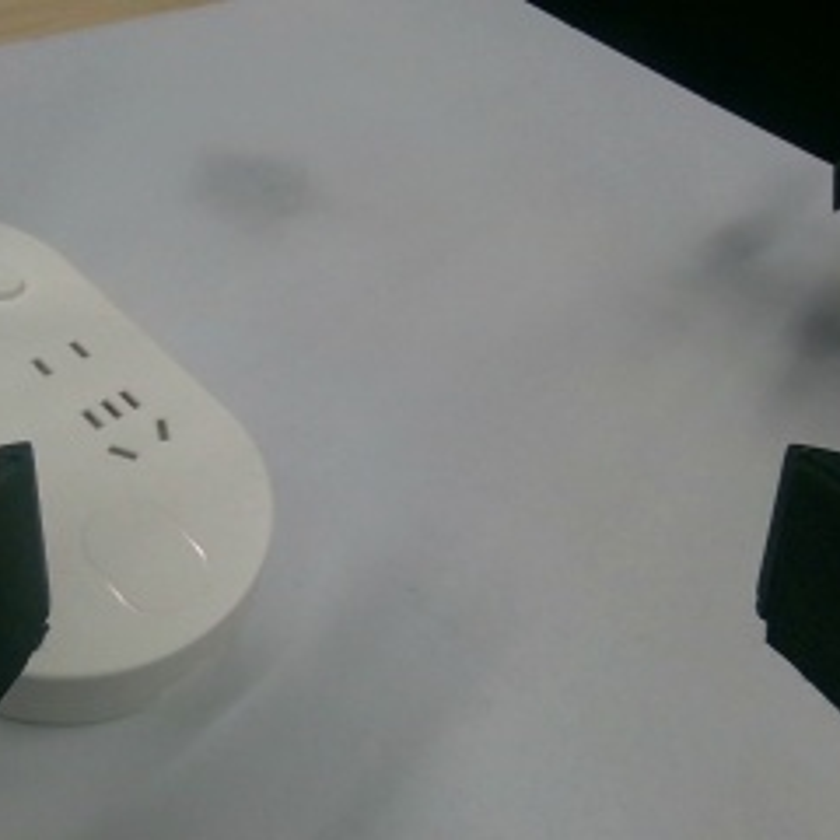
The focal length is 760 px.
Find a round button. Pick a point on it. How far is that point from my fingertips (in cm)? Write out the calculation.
Where the fingertips would meet: pixel (397, 470), depth: about 11.4 cm
Round button: pixel (148, 558), depth: about 19.1 cm
Forward = object depth - fingertip depth = 19.1 - 11.4 = 7.7 cm
Right of the fingertips: about -5.6 cm
Down from the fingertips: about 2.7 cm
Distance = sqrt(forward^2 + right^2 + down^2) = sqrt(7.7^2 + (-5.6)^2 + 2.7^2) = 9.9 cm
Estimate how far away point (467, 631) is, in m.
0.23
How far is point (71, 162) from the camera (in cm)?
33.7
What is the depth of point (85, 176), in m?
0.33
